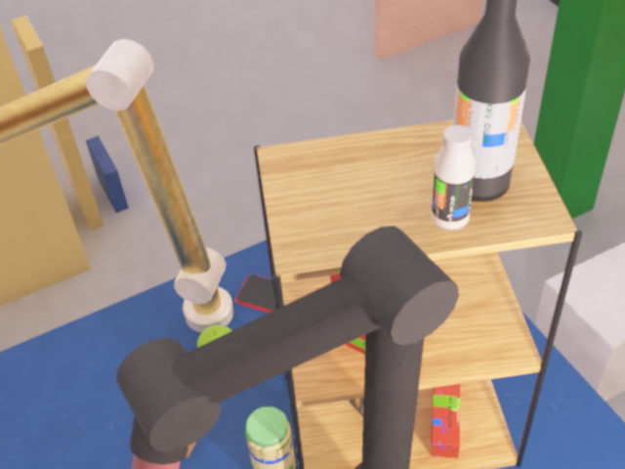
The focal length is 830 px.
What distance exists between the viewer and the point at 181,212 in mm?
1410

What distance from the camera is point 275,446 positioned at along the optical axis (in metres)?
1.30

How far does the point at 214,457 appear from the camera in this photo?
142.5 centimetres

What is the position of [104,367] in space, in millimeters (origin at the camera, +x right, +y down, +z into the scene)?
(-395, 254, 1565)

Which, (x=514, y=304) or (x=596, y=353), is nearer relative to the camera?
(x=514, y=304)

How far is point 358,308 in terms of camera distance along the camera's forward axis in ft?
2.78

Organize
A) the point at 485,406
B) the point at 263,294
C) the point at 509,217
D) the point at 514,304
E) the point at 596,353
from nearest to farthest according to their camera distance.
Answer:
the point at 509,217, the point at 514,304, the point at 485,406, the point at 263,294, the point at 596,353

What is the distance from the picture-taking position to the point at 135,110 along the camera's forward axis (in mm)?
1255

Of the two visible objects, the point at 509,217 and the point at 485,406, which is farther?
the point at 485,406

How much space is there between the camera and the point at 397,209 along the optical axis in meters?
1.02

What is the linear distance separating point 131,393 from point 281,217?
0.28 m

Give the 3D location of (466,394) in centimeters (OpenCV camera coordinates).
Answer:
(27.1, 28.1, 147.3)

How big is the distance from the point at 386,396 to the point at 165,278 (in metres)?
2.04

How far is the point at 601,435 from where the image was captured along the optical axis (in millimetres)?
1420

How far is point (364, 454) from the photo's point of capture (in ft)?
3.60

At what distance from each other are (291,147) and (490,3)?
354 millimetres

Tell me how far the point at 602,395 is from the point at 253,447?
4.869 ft
